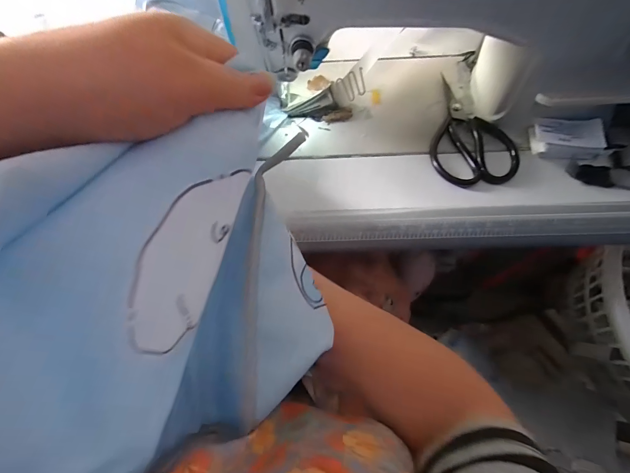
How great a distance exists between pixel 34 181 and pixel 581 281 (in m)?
0.75

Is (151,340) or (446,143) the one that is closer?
(151,340)

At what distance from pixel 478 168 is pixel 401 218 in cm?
12.1

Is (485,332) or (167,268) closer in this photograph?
(167,268)

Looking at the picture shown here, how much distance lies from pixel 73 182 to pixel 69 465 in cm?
13.1

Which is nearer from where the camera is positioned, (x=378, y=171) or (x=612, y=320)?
(x=378, y=171)

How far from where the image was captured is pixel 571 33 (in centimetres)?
32.9

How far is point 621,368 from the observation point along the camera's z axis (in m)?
0.46

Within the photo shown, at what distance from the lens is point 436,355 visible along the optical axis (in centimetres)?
27.3

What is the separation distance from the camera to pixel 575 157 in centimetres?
37.6

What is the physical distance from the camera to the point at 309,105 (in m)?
0.42

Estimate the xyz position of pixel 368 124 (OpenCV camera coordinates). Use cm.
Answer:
(7.4, -15.4, 42.6)

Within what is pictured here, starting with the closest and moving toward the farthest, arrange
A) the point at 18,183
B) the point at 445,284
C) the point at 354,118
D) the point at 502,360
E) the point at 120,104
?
the point at 18,183, the point at 120,104, the point at 354,118, the point at 502,360, the point at 445,284

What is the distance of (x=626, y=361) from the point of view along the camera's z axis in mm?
441

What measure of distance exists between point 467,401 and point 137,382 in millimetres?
238

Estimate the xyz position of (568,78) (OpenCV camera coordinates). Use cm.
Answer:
(27.0, -16.8, 32.8)

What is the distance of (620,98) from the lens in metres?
0.34

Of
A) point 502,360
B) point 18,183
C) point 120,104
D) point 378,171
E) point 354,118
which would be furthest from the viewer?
point 502,360

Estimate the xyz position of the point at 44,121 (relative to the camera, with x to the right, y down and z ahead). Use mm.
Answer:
(-108, -46, 123)

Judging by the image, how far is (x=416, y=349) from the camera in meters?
0.28

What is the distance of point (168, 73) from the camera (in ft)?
0.47

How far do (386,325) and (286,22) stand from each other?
300mm

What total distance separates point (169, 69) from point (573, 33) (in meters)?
0.41
